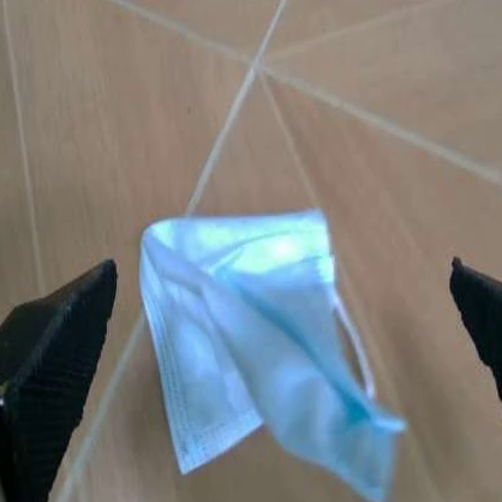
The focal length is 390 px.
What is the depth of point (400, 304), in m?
0.21
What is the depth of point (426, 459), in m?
0.19
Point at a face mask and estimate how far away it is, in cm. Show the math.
Location: (243, 305)
Opposite edges: (163, 384), (360, 343)
Size in the image = √((360 − 163)² + (384 − 343)²) = 201 px
Actual size ≈ 10.3 cm
Distance from the camera = focal length × actual size / size in the image = 390 × 10.3 / 201 = 20.0 cm
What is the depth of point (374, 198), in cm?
23.5
